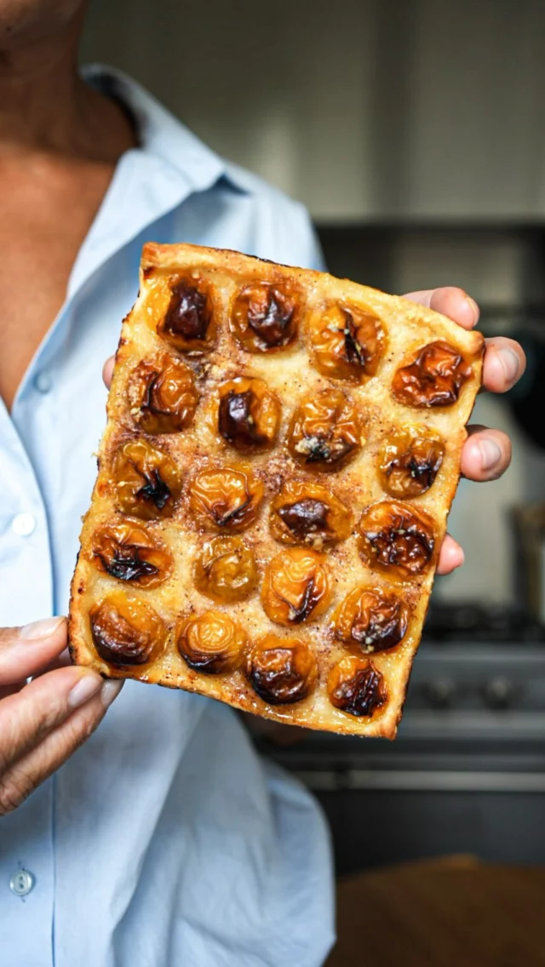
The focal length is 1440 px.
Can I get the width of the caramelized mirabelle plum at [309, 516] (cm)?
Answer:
3.3 centimeters
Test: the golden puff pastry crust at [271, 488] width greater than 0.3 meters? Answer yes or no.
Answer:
No
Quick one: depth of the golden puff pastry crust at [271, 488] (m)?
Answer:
0.591 meters
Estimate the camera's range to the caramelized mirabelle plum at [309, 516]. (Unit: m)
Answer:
0.581 meters
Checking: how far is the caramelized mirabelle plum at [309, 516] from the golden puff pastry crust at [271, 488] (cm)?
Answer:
2.1 centimeters
